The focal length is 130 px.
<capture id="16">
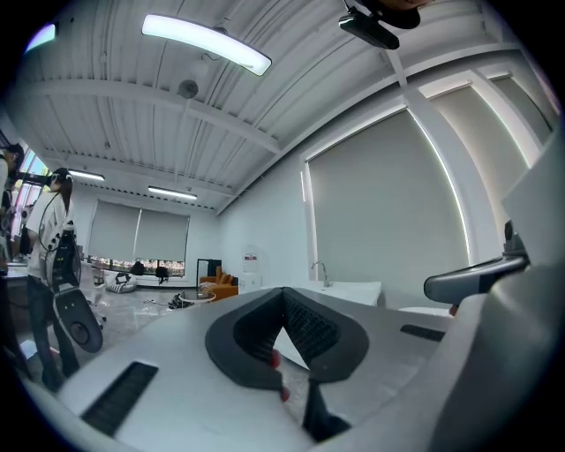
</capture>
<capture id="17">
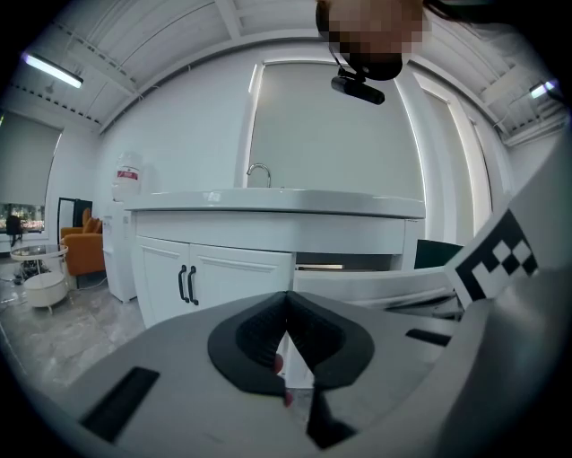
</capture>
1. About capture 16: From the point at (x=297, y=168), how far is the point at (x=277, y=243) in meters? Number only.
1.16
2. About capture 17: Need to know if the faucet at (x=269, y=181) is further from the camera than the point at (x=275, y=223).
Yes
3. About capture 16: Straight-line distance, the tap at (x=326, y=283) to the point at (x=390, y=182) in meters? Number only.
1.19
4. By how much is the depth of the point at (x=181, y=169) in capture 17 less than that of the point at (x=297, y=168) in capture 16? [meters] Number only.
1.05
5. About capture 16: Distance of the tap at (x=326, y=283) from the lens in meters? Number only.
1.20
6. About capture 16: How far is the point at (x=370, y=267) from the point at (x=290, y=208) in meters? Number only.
1.23
